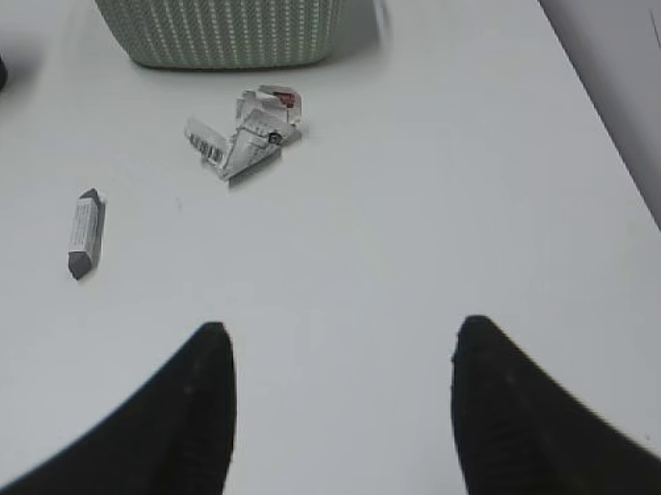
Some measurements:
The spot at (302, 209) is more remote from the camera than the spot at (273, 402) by 80mm.
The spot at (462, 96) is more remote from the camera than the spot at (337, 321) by 122mm.
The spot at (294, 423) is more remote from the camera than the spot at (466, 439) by 227mm.
